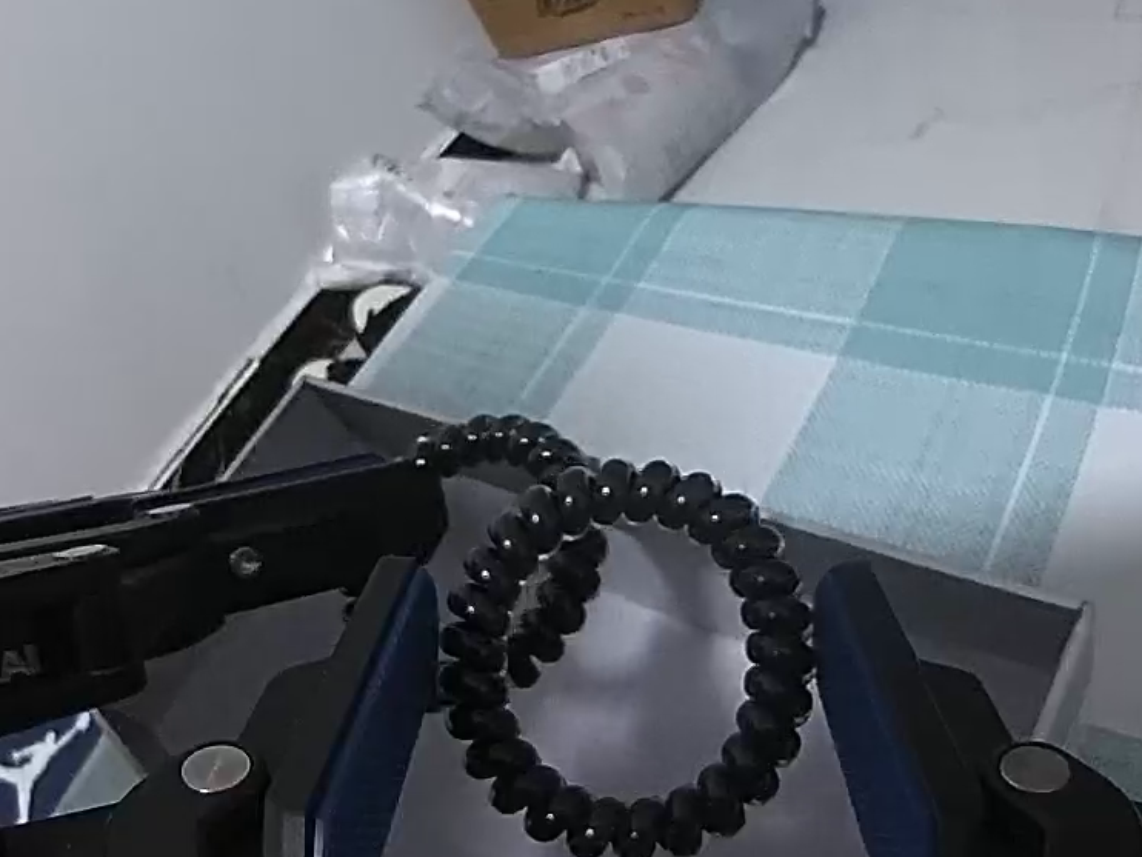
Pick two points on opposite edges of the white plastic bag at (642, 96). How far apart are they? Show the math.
Actual size ≈ 40.0 cm
Edges: (508, 150), (814, 28)
Size in the image = sqrt((814 - 508)^2 + (150 - 28)^2) = 329 px
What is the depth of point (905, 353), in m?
0.235
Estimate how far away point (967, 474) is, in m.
0.204
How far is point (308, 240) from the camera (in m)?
1.059
